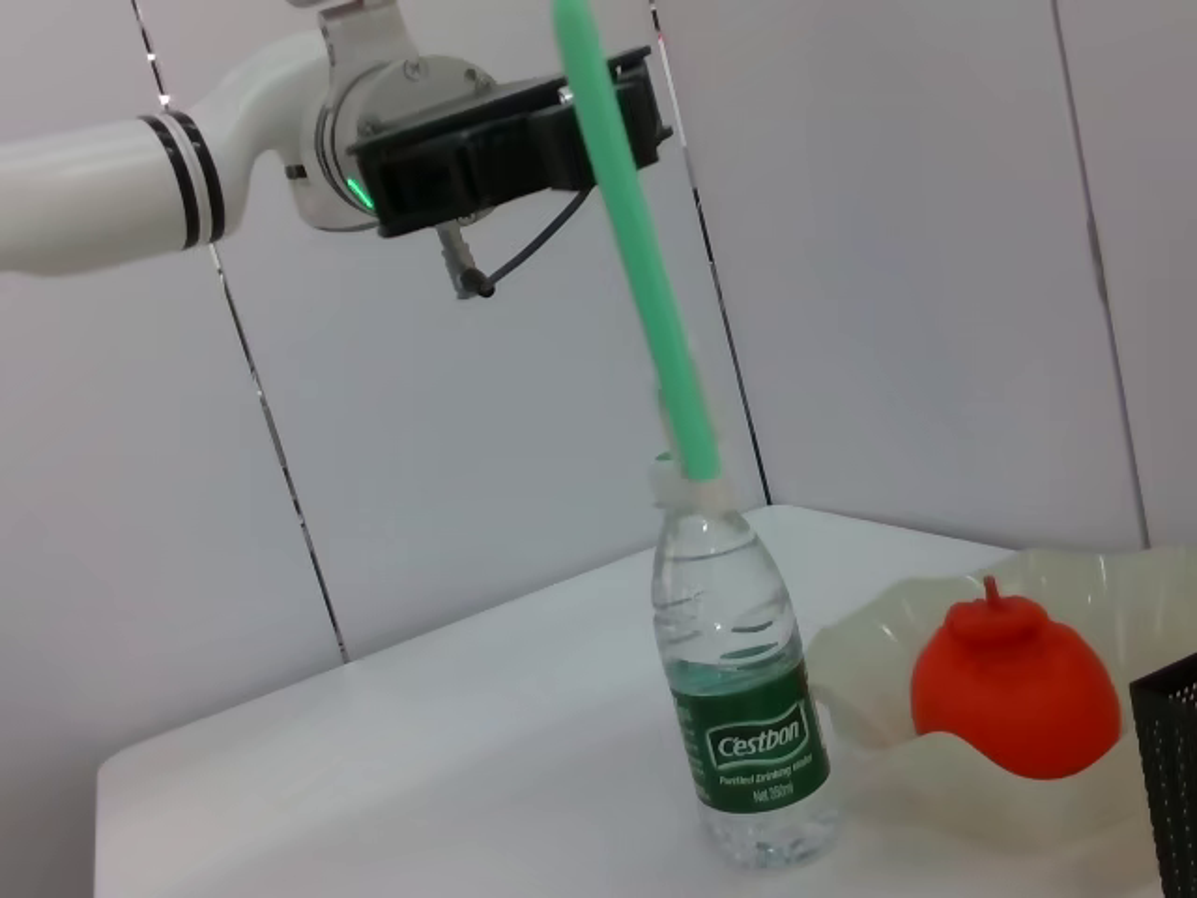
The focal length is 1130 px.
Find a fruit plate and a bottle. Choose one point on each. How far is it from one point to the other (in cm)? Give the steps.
Fruit plate: pixel (1132, 603), depth: about 56.2 cm
Bottle: pixel (730, 640), depth: about 45.8 cm
Difference across the image: about 20.8 cm
Depth difference = 56.2 - 45.8 = 10.4 cm
Total distance = sqrt(difference across the image^2 + depth difference^2) = sqrt(20.8^2 + 10.4^2) = 23.3 cm
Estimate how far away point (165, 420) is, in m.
0.842
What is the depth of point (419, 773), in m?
0.660
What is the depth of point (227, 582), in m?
0.867
